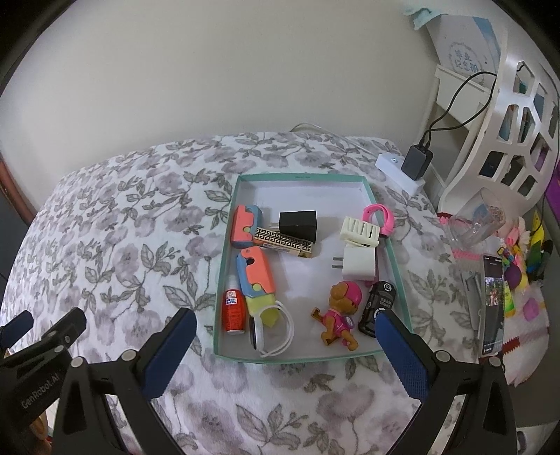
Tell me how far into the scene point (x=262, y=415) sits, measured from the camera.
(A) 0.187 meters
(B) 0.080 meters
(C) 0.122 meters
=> (A)
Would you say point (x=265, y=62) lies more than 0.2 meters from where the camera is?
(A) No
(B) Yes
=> (B)
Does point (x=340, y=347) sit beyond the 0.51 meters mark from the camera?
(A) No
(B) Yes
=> (A)
